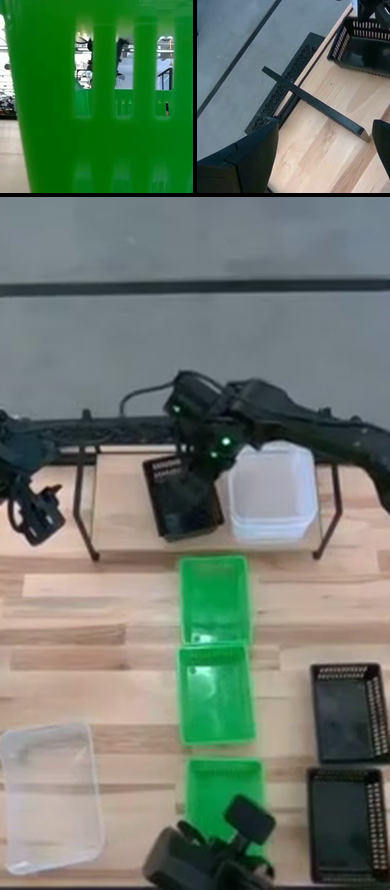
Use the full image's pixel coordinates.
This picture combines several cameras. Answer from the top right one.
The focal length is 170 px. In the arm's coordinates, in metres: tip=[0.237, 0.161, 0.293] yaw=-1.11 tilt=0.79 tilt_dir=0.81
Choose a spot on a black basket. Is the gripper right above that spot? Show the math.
Black basket: pixel (376, 51)
Going straight down, the gripper lands at: (360, 156)
Error right in the picture ≈ 0.066 m
Error up in the picture ≈ 0.225 m
Picture right, in the arm's axes = (cos(yaw), sin(yaw)) = (cos(-1.11), sin(-1.11)) = (0.445, -0.896)
Picture up, in the arm's axes = (-sin(yaw), cos(yaw)) = (0.896, 0.445)
Move = error right × picture right + error up × picture up = 0.066 × (0.445, -0.896) + 0.225 × (0.896, 0.445) = (0.231, 0.041) m
New position = tip + move = (0.237, 0.161) + (0.231, 0.041) = (0.468, 0.202) m
Length of the move = √(0.231² + 0.041²) = 0.235 m
Lined up (within 0.02 m)? 0.235 ≥ 0.02, so no
